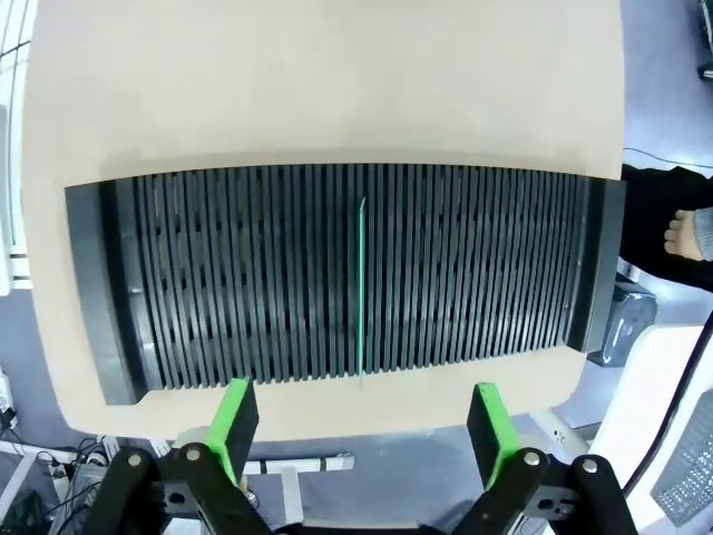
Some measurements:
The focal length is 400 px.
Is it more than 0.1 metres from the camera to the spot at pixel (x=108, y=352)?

yes

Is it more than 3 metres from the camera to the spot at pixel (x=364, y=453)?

no

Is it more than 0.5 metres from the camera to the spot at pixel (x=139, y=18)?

no

